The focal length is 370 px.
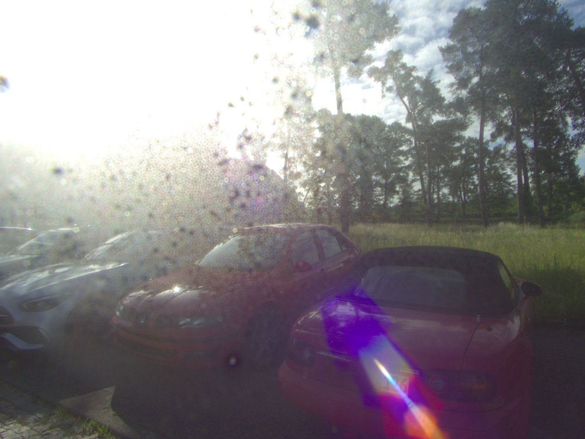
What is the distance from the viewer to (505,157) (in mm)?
47274

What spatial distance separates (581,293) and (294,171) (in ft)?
174

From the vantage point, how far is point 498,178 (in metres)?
46.4

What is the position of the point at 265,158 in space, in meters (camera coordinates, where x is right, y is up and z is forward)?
(-1.10, 2.33, 14.94)

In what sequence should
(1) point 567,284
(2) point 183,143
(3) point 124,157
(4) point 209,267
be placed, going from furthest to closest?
(2) point 183,143, (3) point 124,157, (1) point 567,284, (4) point 209,267

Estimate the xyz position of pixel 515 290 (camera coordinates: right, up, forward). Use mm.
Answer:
(1943, -597, 3268)

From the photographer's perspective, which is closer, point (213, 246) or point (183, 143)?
point (213, 246)

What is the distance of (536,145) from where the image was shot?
38202 millimetres

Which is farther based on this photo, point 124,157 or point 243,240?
point 124,157

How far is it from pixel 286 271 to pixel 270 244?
1437mm

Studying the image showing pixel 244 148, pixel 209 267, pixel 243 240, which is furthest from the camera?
pixel 244 148

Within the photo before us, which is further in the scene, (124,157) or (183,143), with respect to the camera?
(183,143)

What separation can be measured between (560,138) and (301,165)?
3324 centimetres

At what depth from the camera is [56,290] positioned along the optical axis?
4326mm

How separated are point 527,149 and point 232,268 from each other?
51.9m

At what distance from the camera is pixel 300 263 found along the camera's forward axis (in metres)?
4.36

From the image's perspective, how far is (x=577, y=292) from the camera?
609 cm

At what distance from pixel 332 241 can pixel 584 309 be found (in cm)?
346

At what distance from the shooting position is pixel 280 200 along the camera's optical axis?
55.2 meters

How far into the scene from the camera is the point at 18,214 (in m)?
61.6

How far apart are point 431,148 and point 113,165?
159 ft

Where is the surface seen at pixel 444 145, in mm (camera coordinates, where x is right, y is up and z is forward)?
(20624, 9693, 51182)

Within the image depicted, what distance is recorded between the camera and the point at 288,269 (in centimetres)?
433
